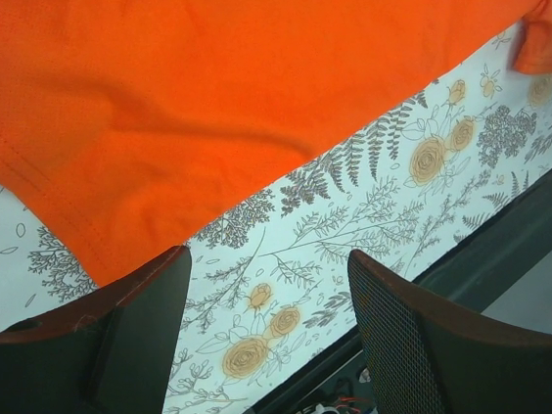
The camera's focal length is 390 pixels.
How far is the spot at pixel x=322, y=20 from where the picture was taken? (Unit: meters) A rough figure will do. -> Roughly 0.22m from the viewpoint.
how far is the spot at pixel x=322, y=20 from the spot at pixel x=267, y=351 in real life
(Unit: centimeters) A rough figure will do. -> The distance is about 24cm.
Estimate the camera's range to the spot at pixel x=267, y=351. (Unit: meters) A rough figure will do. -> Roughly 0.31m from the viewpoint.
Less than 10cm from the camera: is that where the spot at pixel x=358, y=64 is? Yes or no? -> No
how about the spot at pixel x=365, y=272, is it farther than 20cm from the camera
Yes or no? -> No
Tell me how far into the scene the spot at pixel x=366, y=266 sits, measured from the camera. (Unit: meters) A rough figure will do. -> The spot at pixel x=366, y=266 sits about 0.12m away.
